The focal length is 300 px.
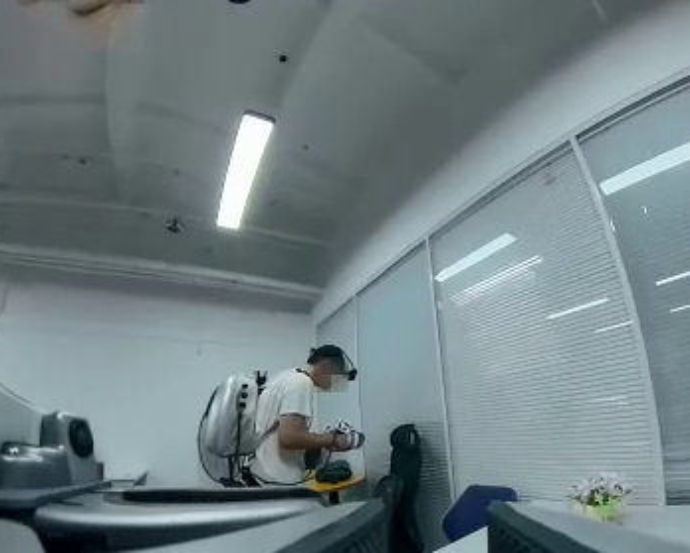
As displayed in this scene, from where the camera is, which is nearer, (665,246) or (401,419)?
(665,246)

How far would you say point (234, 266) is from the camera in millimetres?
3959

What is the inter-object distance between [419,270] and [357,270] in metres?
1.011

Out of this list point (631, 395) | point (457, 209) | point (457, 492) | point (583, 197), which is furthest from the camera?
point (457, 209)

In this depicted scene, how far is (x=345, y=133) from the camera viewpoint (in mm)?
2891

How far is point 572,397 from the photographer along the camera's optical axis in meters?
0.876

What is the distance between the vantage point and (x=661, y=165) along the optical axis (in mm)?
755

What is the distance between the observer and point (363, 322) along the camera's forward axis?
2696mm

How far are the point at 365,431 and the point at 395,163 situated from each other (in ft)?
7.880

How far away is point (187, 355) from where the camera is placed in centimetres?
346.4

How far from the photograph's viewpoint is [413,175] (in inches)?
96.23

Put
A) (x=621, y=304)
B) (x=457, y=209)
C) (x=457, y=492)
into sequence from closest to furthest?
(x=621, y=304)
(x=457, y=492)
(x=457, y=209)

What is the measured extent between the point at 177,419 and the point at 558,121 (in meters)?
4.187

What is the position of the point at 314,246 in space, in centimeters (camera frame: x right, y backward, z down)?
(-40.9, -418.1, -39.6)

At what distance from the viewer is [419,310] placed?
1968 mm

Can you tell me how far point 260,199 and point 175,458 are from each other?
9.933 ft

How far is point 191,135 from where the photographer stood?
294.6cm

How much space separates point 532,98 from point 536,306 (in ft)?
4.040

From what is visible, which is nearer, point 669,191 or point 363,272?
point 669,191

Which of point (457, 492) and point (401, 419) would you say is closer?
point (457, 492)

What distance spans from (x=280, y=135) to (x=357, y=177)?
2.903 feet

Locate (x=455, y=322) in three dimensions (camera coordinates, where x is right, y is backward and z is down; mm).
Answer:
(622, -1624, 247)

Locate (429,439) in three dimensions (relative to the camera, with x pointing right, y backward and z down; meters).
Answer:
(0.479, -1.582, 0.982)
